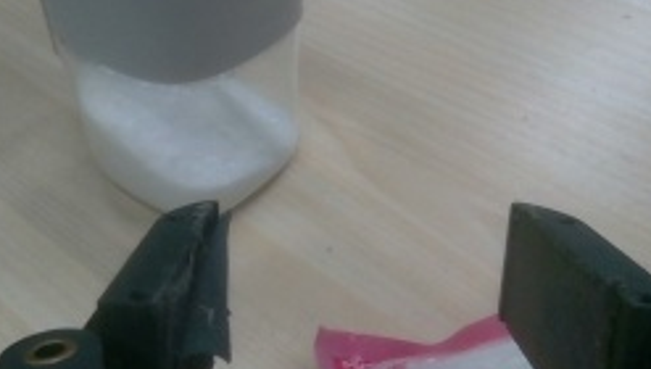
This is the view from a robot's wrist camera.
What's the range from the camera to point (380, 251) in cm? A rough figure will do.
Answer:
Estimated at 22cm.
Distance of point (380, 251) relative to point (112, 270) in cm? A rough figure will do.
Answer:
Looks like 10cm.
Give an estimate of the distance between point (409, 349) and point (54, 357). Give it in cm. A rough figure will do.
Answer:
~12cm
